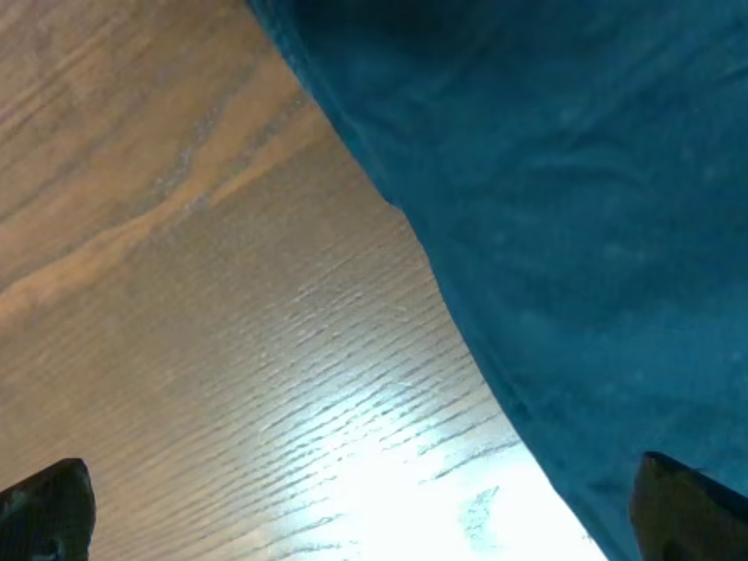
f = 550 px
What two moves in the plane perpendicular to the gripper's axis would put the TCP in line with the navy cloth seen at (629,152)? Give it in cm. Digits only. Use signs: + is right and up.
[+10.9, +3.5]
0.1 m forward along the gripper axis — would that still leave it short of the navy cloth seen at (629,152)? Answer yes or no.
yes
